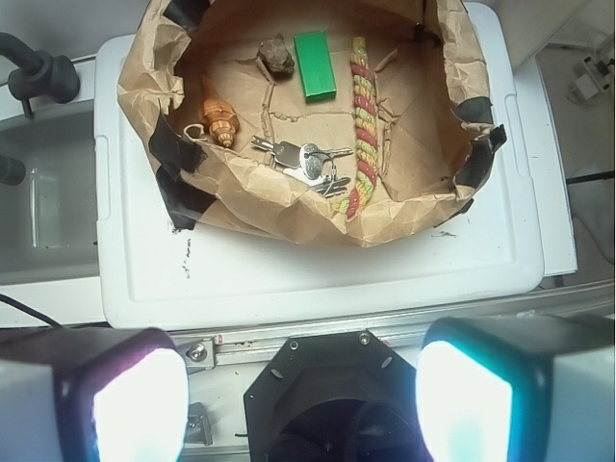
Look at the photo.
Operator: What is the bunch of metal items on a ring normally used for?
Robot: They are keys, normally used for opening and closing locks.
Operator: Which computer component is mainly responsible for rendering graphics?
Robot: The GPU (graphics processing unit)
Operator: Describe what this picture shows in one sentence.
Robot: A crumpled brown paper bag with black tape on its rim sits open on a white surface, holding keys, a green block, a spiral shell, a rough stone-like lump and a colourful twisted rope, with two glowing gripper parts at the bottom.
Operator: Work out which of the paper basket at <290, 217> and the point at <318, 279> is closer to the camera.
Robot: The paper basket
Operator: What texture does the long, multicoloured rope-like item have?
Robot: Twisted or braided
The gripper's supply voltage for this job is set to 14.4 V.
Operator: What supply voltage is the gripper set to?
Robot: 14.4 V
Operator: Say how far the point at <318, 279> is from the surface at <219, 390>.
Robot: Roughly 14.4cm
